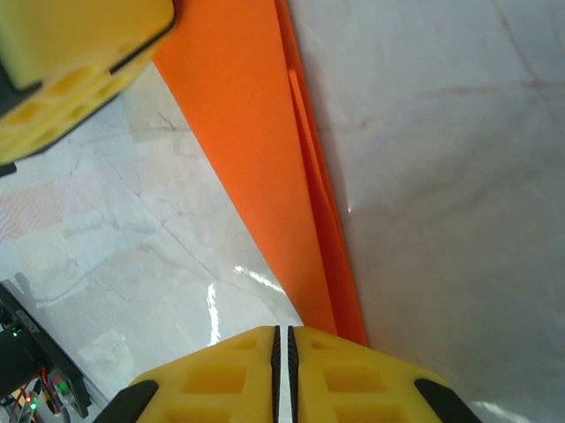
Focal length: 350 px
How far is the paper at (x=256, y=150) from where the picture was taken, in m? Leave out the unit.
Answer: 0.077
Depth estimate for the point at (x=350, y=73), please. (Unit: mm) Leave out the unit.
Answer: 64
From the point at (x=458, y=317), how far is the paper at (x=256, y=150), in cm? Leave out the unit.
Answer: 5.4
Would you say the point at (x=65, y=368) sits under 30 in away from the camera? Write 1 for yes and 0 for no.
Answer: 1
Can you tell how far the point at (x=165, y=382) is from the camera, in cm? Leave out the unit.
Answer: 6.3
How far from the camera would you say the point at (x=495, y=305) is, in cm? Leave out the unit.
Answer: 6.4
